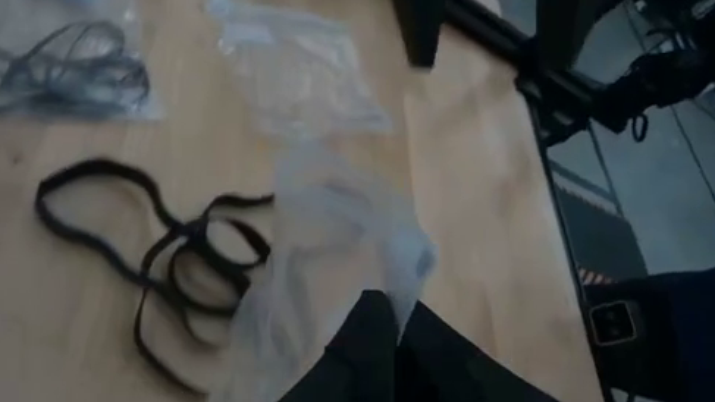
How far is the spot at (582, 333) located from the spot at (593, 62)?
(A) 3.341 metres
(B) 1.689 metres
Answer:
(A) 3.341 metres
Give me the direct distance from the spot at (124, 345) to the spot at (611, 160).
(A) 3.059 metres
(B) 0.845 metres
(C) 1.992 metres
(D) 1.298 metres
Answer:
(A) 3.059 metres
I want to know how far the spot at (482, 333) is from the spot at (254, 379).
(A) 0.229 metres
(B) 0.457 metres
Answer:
(A) 0.229 metres
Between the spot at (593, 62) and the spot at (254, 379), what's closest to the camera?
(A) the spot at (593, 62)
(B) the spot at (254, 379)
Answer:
(B) the spot at (254, 379)
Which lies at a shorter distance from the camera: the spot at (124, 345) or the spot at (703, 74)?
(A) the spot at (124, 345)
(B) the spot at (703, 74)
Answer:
(A) the spot at (124, 345)
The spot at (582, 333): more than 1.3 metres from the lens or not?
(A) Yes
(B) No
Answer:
(B) No
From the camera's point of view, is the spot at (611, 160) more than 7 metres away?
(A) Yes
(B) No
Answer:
(B) No
